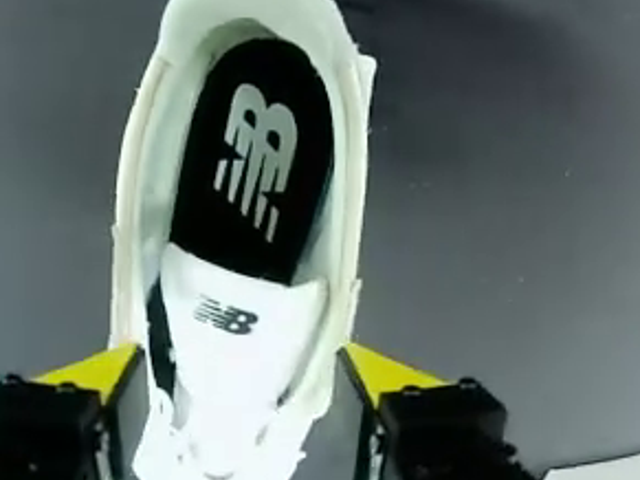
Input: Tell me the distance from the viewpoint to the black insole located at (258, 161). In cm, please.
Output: 17.1 centimetres.
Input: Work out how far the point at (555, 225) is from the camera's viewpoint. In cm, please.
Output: 23.9 centimetres.
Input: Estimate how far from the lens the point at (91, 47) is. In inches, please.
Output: 7.9 inches.
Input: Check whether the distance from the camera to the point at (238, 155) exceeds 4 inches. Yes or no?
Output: Yes.
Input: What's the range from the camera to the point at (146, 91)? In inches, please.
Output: 5.1 inches.
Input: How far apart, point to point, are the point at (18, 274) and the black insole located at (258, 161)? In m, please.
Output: 0.176 metres.
